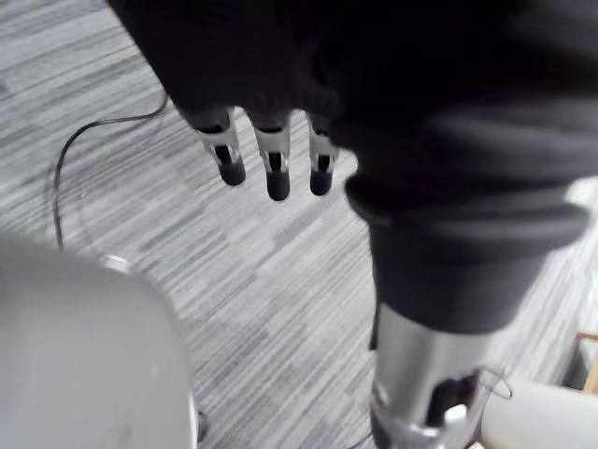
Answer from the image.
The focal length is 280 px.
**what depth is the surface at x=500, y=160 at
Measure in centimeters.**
6.5 centimetres

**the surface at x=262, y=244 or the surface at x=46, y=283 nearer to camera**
The surface at x=46, y=283

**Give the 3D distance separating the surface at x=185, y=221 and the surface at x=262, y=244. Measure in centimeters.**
16.3 centimetres

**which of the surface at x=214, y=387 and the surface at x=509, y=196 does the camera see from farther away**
The surface at x=214, y=387

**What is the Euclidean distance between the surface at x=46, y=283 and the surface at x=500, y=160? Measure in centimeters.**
27.0 centimetres

